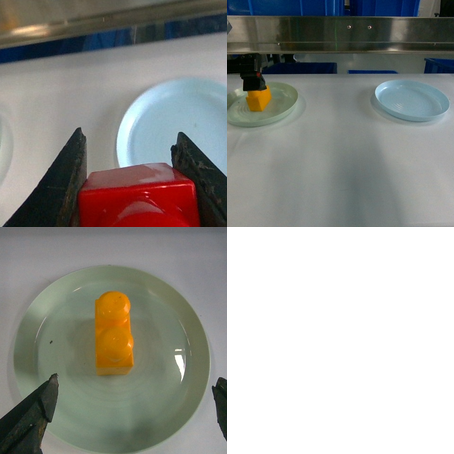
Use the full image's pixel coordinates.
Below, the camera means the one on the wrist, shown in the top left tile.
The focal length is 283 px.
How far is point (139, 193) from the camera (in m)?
0.07
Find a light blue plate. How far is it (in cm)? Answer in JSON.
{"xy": [211, 125], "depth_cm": 36.2}
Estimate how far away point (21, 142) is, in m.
0.44
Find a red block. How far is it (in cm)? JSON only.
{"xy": [140, 199], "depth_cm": 7.4}
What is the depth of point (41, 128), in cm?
44.8
